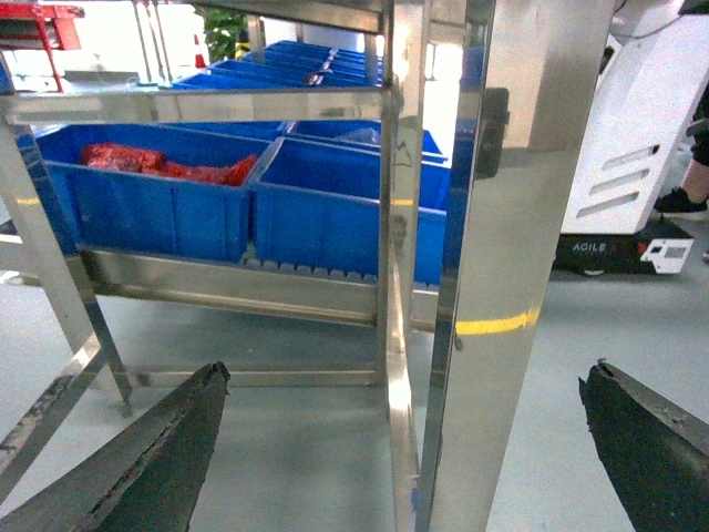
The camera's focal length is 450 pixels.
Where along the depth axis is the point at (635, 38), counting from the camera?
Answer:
112.4 cm
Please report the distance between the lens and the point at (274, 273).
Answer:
88.9 cm
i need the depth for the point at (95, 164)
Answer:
100.5 cm
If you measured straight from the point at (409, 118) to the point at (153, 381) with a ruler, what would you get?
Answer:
76.8 cm
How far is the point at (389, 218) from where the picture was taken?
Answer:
75.9 cm
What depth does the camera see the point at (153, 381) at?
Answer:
96.7 cm
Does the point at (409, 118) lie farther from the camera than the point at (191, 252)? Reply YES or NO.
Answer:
NO
